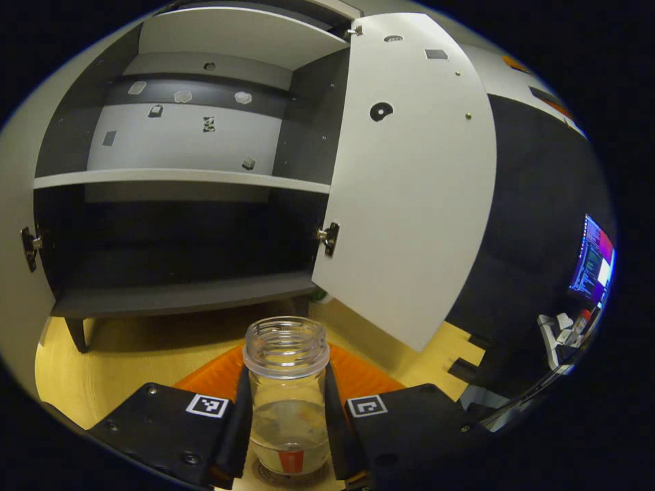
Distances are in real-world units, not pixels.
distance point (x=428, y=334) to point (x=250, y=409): 23 centimeters
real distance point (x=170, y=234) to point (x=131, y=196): 15 centimeters
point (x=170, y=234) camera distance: 41 centimeters
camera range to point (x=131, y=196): 32 centimeters
